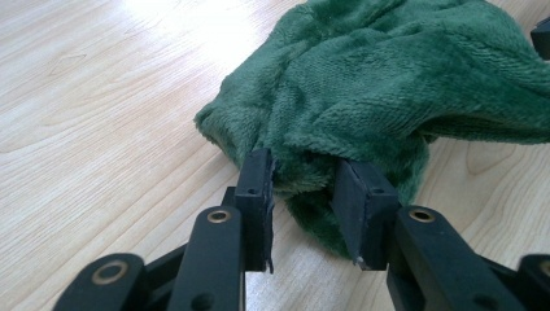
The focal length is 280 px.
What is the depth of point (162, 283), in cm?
6.6
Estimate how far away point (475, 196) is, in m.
0.143
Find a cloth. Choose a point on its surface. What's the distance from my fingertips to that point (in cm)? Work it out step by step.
Where the fingertips would meet: pixel (299, 174), depth ≈ 11.4 cm
Cloth: pixel (389, 83), depth ≈ 9.0 cm
Ahead = object depth − fingertip depth = 9.0 − 11.4 = -2.4 cm
Right of the fingertips ≈ 2.7 cm
Down from the fingertips ≈ -3.0 cm
Total distance = √(ahead² + right² + down²) = √((-2.4)² + 2.7² + (-3.0)²) = 4.7 cm
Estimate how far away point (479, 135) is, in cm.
9.9
